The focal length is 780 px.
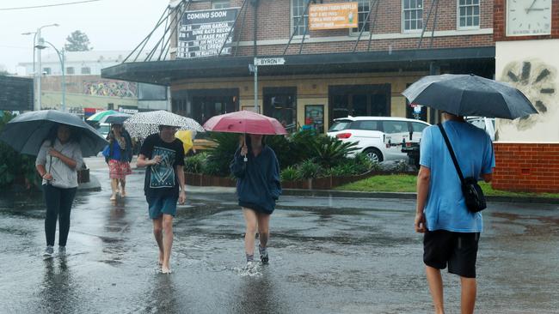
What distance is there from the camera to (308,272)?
28.1ft

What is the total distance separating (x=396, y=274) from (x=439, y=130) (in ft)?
9.93

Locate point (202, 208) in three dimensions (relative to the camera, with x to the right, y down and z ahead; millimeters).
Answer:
(-1488, 989, 15117)

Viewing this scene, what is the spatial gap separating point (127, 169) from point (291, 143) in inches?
207

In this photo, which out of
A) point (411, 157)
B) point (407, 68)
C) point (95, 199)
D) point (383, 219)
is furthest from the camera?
point (407, 68)

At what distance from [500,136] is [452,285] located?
9.85 metres

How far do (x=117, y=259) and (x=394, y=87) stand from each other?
24966 mm

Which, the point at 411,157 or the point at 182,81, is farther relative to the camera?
the point at 182,81

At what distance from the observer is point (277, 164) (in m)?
8.98

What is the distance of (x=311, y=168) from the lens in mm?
19328

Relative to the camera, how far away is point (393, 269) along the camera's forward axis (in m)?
8.71

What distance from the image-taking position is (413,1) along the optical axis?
33.0 m

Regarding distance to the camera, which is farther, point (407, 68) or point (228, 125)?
point (407, 68)

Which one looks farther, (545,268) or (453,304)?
(545,268)

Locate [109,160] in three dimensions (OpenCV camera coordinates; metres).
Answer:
(-3.67, 0.07, 16.91)

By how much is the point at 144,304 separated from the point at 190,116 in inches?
1204

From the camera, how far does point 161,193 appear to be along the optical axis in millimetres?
8602

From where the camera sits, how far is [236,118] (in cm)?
854

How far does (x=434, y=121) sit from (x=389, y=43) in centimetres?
409

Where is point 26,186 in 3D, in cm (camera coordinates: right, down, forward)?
(-572, 67, 1766)

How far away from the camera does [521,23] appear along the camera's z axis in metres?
17.0

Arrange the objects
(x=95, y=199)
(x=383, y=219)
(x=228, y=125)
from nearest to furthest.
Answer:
(x=228, y=125)
(x=383, y=219)
(x=95, y=199)

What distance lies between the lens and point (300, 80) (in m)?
34.7
